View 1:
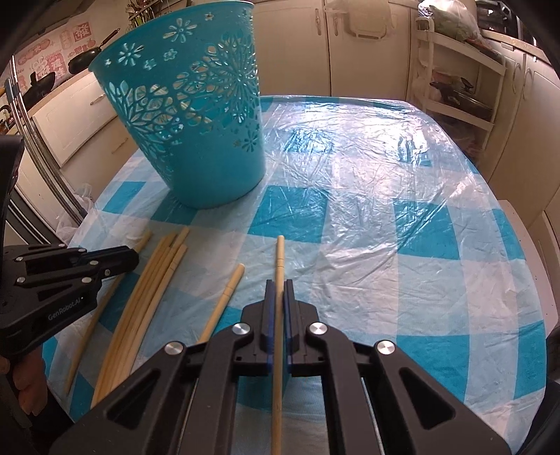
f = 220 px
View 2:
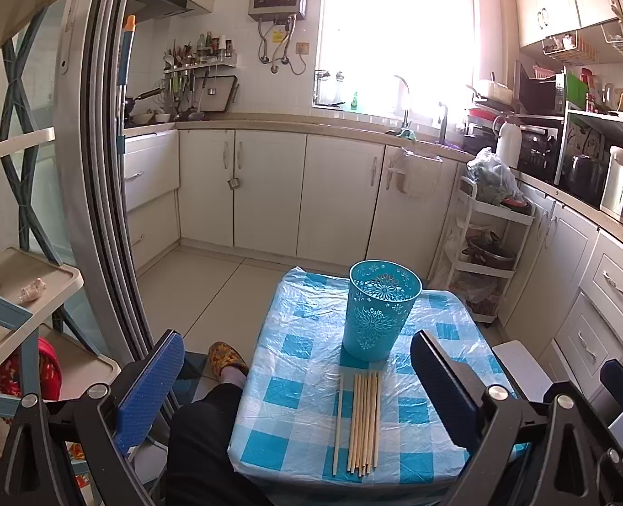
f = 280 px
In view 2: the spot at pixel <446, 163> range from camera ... 1.181 m
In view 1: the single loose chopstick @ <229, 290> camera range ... 0.132 m
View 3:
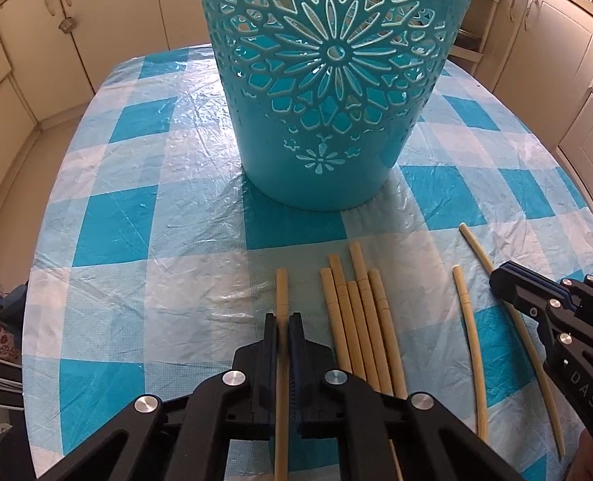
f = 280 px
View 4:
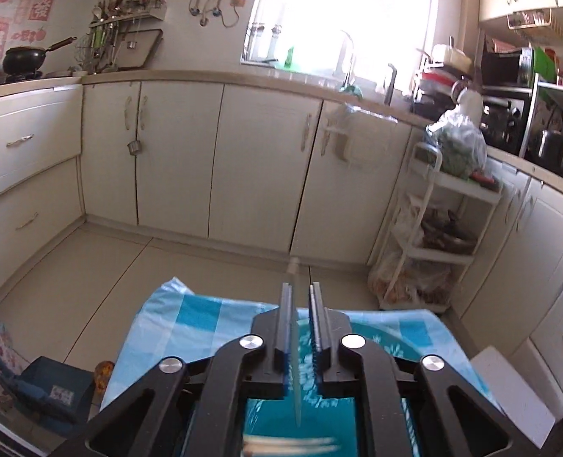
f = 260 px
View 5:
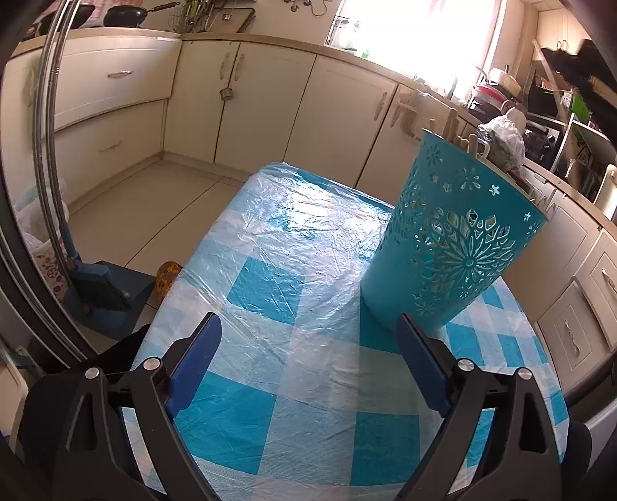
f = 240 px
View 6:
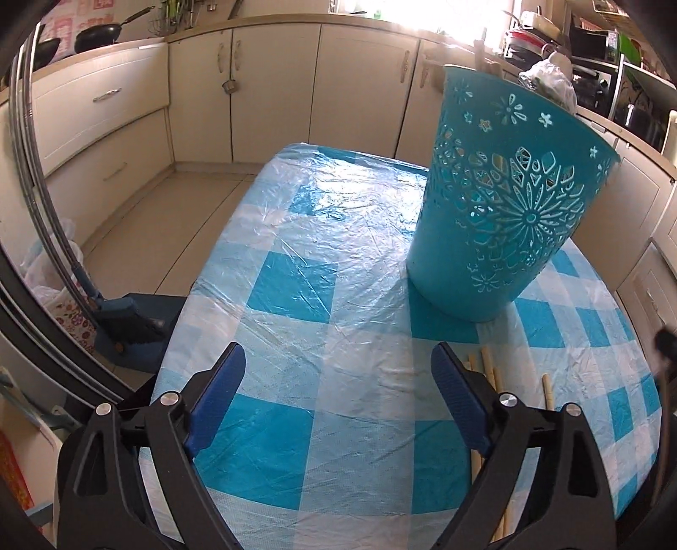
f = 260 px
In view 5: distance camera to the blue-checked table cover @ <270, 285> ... 0.197 m
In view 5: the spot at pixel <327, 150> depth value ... 1.025 m
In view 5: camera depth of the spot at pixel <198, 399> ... 0.109 m
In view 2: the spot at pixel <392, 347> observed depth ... 0.542 m
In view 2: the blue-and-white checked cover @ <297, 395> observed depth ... 0.417 m
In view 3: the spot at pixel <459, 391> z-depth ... 0.112 m
